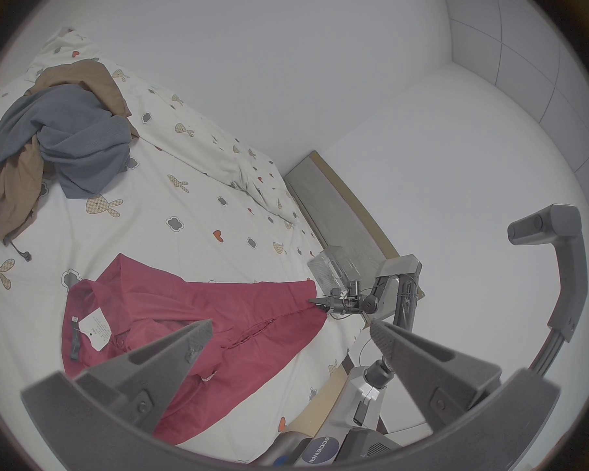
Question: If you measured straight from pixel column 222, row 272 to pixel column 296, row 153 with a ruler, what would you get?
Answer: 1.361 meters

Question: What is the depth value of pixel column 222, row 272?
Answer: 0.399 meters

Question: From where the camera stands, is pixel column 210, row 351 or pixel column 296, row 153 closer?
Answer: pixel column 210, row 351

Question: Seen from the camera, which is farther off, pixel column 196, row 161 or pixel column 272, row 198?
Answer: pixel column 272, row 198

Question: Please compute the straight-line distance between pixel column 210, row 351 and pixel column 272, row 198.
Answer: 0.750 meters

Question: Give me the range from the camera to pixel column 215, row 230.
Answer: 0.472 meters

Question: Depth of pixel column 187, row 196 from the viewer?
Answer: 0.454 meters

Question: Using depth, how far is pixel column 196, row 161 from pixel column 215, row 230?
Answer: 0.326 meters

